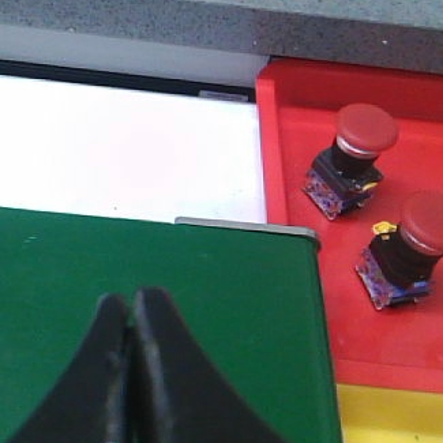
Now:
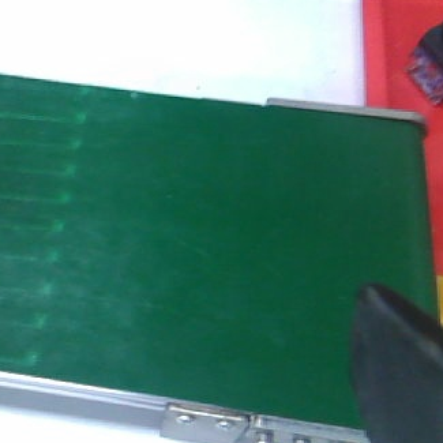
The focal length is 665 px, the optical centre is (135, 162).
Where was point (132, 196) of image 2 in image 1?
[46, 316]
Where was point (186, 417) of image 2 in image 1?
out of view
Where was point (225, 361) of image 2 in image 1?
out of view
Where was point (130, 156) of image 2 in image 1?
[44, 275]
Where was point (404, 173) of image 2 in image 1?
[301, 285]
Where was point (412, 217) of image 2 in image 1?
[310, 327]
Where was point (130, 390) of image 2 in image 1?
out of view
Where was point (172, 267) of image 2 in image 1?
hidden
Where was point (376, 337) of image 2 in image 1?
on the gripper
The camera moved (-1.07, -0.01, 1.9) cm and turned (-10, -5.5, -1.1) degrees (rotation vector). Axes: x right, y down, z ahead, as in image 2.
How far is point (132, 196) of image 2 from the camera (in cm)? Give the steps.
Same point in image 1: (46, 316)
Lens distortion: small
With the camera's turn undone = (46, 316) rotated by (10, 5.5, 1.1) degrees = (110, 195)
Shift in x = 110 − 132 = -22 px
Pixels from centre = 110 − 135 = -25 px
Depth = (focal length × move right − pixels from centre × move ahead) ÷ shift = (665 × (-1.07) − (-25) × 1.9) ÷ (-22) = (-711.55 − (-47.5)) ÷ (-22) = -664.05 ÷ (-22) = 30.2 cm
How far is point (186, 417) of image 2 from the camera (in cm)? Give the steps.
Same point in image 1: out of view, so can't triangulate
Depth by eye ≈ 27.0 cm
